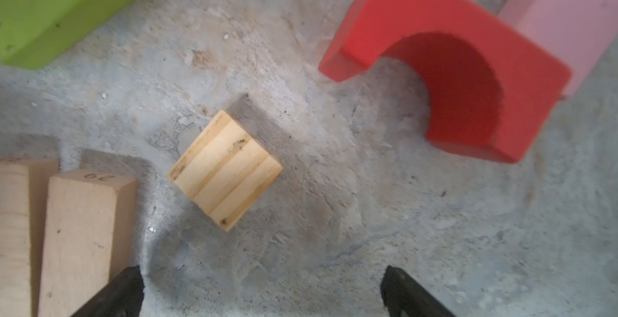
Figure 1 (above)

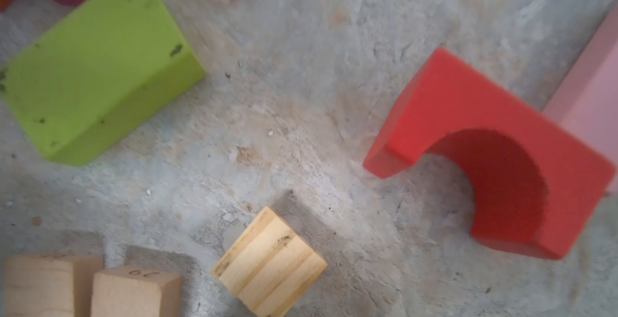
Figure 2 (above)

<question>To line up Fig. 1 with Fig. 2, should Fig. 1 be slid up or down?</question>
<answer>down</answer>
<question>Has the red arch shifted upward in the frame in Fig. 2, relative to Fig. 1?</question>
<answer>no</answer>
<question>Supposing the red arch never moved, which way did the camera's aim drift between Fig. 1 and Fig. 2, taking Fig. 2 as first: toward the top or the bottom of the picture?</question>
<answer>the bottom</answer>
